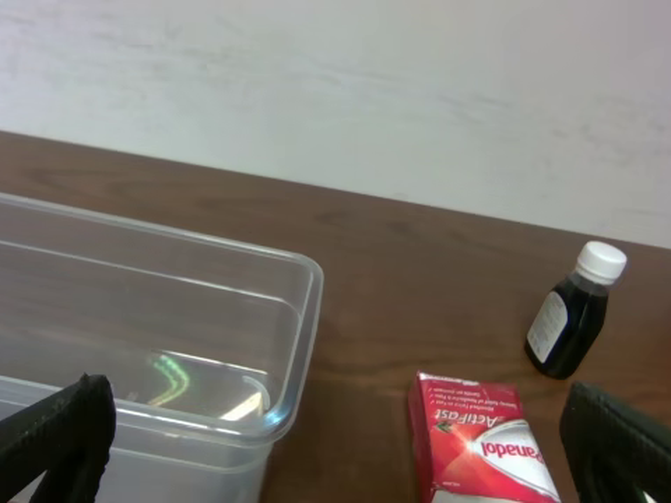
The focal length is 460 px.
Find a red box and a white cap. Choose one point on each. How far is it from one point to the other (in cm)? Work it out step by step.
Red box: pixel (488, 440), depth ≈ 25.8 cm
White cap: pixel (601, 261), depth ≈ 32.7 cm
Gap across the image ≈ 14.6 cm
Depth gap = 32.7 - 25.8 = 6.9 cm
Distance = √(gap across the image² + depth gap²) = √(14.6² + 6.9²) = 16.1 cm
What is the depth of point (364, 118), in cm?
56.4
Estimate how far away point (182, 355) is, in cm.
31.9
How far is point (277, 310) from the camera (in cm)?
28.7
